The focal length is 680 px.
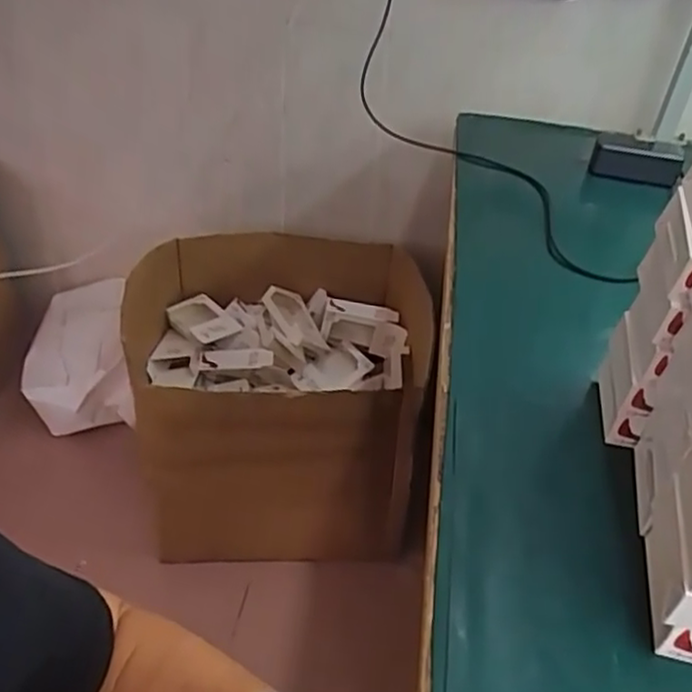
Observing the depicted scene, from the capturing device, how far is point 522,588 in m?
0.506

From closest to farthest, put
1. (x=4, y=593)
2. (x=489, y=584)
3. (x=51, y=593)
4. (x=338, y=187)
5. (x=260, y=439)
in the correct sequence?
(x=4, y=593) → (x=51, y=593) → (x=489, y=584) → (x=260, y=439) → (x=338, y=187)

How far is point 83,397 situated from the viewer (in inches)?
56.37

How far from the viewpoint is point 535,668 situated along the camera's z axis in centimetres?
46.0

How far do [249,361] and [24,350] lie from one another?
61.2 centimetres

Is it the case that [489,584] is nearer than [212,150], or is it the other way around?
[489,584]

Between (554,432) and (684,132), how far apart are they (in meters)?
0.916

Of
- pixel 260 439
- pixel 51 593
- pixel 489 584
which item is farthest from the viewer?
pixel 260 439

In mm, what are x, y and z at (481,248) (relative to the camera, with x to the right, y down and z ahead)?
(233, -167, 1171)

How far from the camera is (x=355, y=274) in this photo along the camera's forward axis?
4.636 ft

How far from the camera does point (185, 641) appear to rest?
0.372 m

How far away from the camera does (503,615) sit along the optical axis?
0.486 metres

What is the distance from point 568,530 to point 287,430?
634 millimetres

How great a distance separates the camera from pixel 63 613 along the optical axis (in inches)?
13.75

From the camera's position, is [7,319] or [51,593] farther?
[7,319]

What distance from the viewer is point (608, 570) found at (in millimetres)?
525

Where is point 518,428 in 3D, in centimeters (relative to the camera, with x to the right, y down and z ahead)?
(16.4, 7.8, 65.3)

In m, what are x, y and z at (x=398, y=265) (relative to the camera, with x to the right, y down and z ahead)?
(0.104, -0.161, 1.367)

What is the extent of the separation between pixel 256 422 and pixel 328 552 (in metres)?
0.372

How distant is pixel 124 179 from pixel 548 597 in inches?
56.56

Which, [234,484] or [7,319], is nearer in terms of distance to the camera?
[234,484]

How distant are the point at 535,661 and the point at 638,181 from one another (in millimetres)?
885

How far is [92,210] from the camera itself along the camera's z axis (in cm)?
165.4
